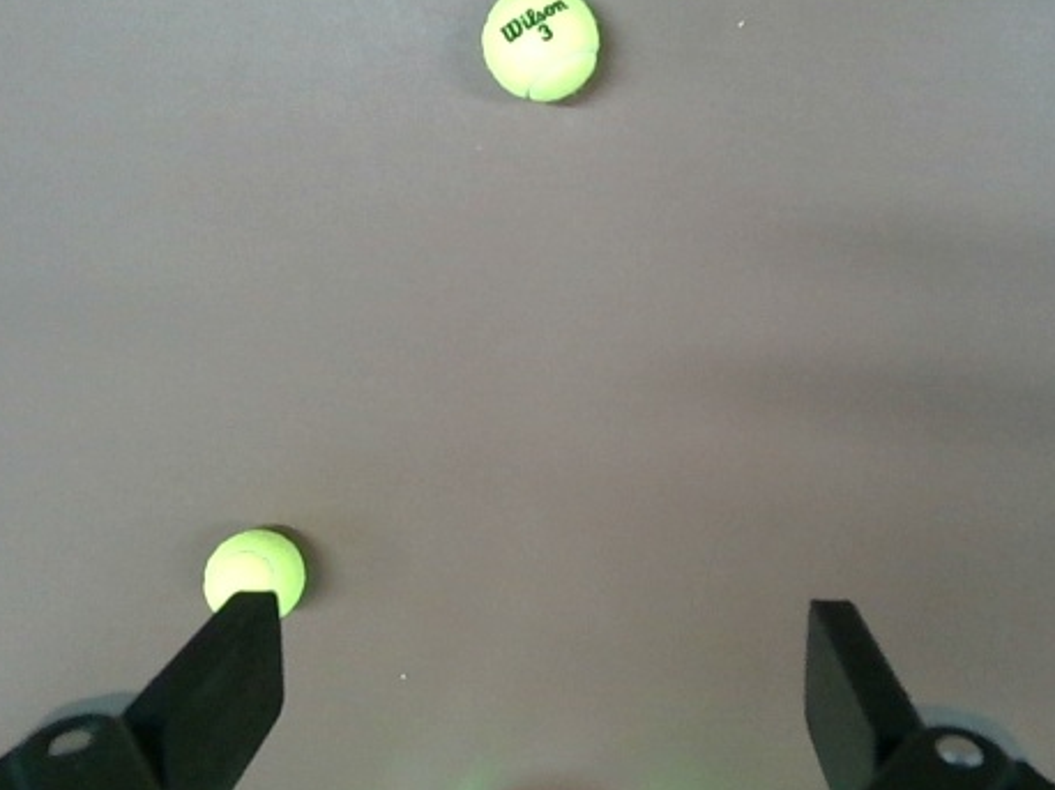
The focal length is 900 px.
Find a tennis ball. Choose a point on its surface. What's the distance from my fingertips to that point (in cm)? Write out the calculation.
Where the fingertips would meet: pixel (545, 649), depth ~ 16.4 cm
Tennis ball: pixel (540, 35), depth ~ 50.4 cm
Forward = object depth - fingertip depth = 50.4 - 16.4 = 34.0 cm
Right of the fingertips ~ -2.4 cm
Down from the fingertips ~ -21.8 cm
Distance = sqrt(forward**2 + right**2 + down**2) = sqrt(34.0**2 + (-2.4)**2 + (-21.8)**2) = 40.5 cm
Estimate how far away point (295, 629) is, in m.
0.675
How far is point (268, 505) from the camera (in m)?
0.651
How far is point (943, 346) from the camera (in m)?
0.596
